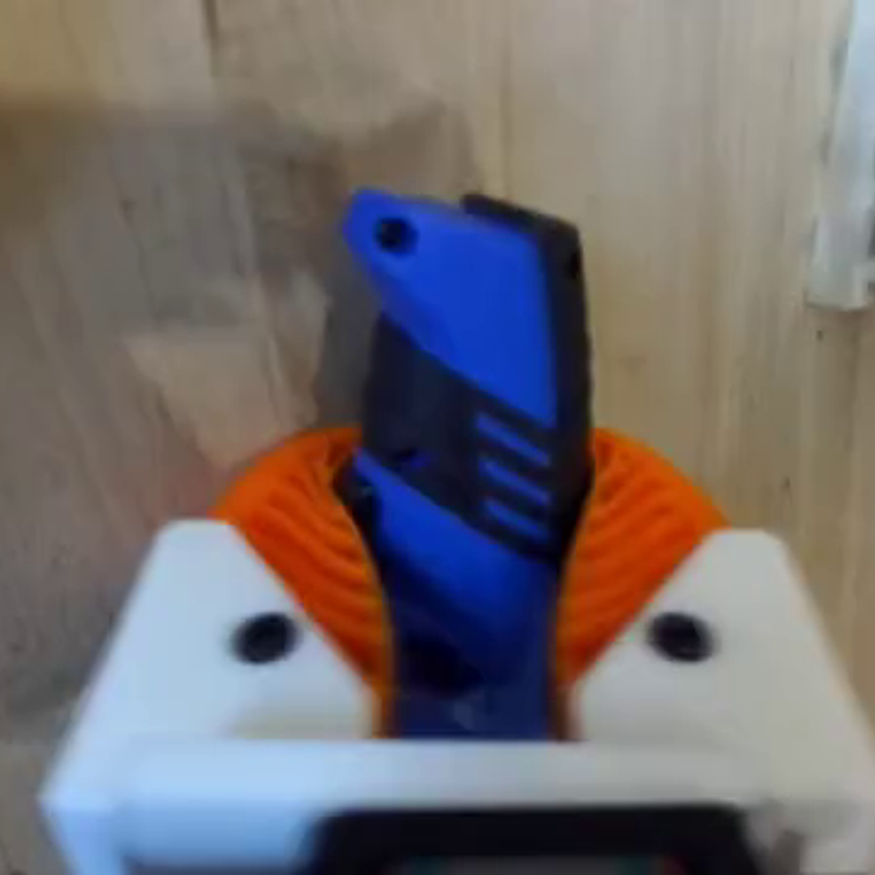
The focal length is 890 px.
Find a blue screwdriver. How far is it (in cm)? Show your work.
Position in the image: (465, 463)
Edge pixels: (350, 467), (588, 463)
Size in pixels = √((588 - 350)² + (467 - 463)²) = 238 px
Actual size ≈ 4.7 cm
Distance from the camera = focal length × actual size / size in pixels = 890 × 4.7 / 238 = 17.6 cm
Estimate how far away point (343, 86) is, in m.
0.174
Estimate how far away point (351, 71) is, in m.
0.174
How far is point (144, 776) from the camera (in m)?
0.114
